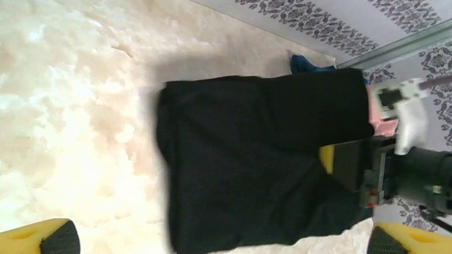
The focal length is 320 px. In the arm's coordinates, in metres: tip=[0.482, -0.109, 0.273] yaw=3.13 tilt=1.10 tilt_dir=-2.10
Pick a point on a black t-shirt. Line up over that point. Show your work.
Black t-shirt: pixel (251, 158)
Spot straight below the gripper: (8, 253)
Offset right in the image ≈ 0.223 m
Offset up in the image ≈ 0.117 m
Image right, in the arm's axes = (cos(yaw), sin(yaw)) = (cos(3.13), sin(3.13)) = (-1.000, 0.012)
Image up, in the arm's axes = (-sin(yaw), cos(yaw)) = (-0.012, -1.000)
Move = offset right × image right + offset up × image up = 0.223 × (-1.000, 0.012) + 0.117 × (-0.012, -1.000) = (-0.224, -0.114) m
New position = tip + move = (0.482, -0.109) + (-0.224, -0.114) = (0.258, -0.223) m
Length of the move = √((-0.224)² + (-0.114)²) = 0.251 m
Lined up already (within 0.02 m)? 0.251 ≥ 0.02, so no
